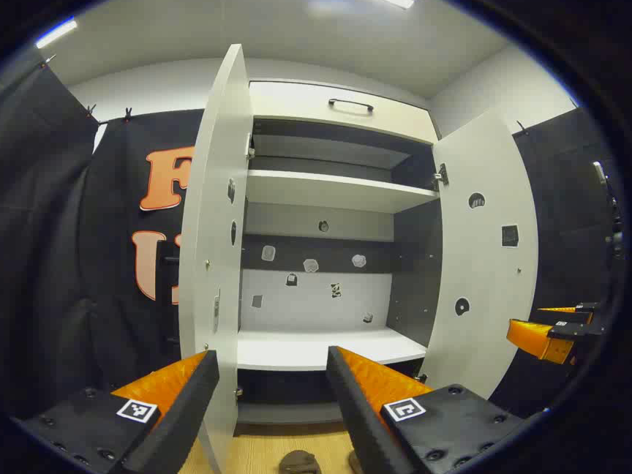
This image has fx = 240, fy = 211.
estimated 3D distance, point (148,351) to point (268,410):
65 cm
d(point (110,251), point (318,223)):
84 cm
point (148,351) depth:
69 cm
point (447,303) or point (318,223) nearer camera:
point (447,303)
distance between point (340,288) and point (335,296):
4 cm
